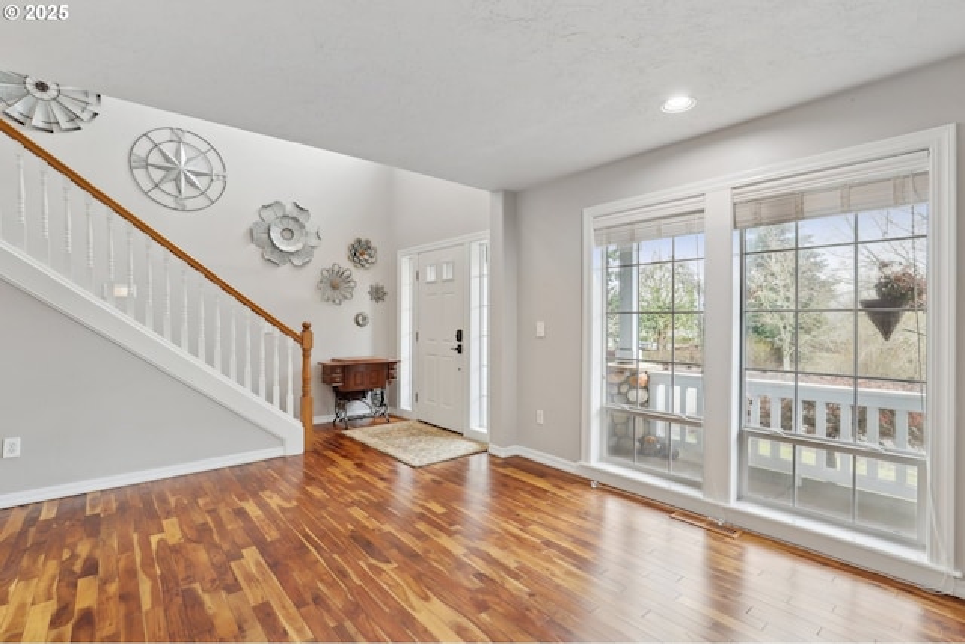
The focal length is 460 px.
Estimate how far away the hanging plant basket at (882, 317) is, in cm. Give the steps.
Edge pixels: (863, 310), (904, 310)
Physical size ≈ 20.9 cm
Apparent size = 904 - 863 = 41 px
Depth = focal length × physical size / apparent size = 460 × 20.9 / 41 = 234.5 cm
